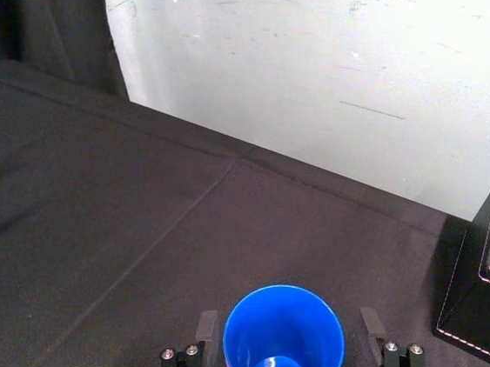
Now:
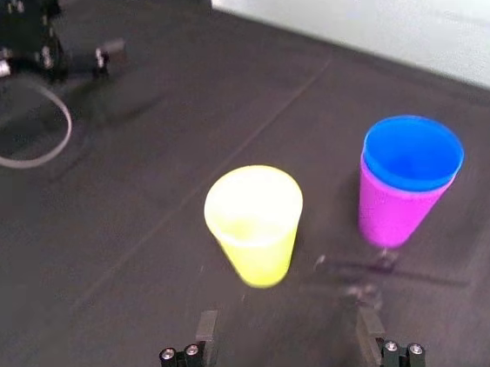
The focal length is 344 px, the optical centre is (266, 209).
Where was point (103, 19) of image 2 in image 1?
out of view
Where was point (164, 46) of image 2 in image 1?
[52, 146]
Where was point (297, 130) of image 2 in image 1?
[187, 255]
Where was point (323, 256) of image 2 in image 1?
out of view
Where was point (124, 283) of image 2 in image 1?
out of view
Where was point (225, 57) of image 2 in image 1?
[120, 160]
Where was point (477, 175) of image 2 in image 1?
[384, 306]
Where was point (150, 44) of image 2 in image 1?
[36, 144]
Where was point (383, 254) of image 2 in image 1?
out of view
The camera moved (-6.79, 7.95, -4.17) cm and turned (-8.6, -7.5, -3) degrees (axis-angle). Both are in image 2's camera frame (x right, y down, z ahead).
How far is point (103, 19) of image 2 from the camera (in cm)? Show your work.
Same point in image 1: out of view, so can't triangulate
Depth ≈ 59.6 cm
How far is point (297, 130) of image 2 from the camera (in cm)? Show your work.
Same point in image 1: (187, 255)
Lens distortion: small
Without the rotation = (187, 255) rotated by (8.6, 7.5, 3) degrees = (233, 200)
Disparity in y = 200 - 130 = 70 px
Pixels from centre = 200 - 209 = -9 px
Depth = (focal length × move down - pixels from centre × move ahead) / disparity = (344 × 7.95 - (-9) × (-4.17)) / 70 = (2734.8 - 37.53) / 70 = 2697.27 / 70 = 38.5 cm
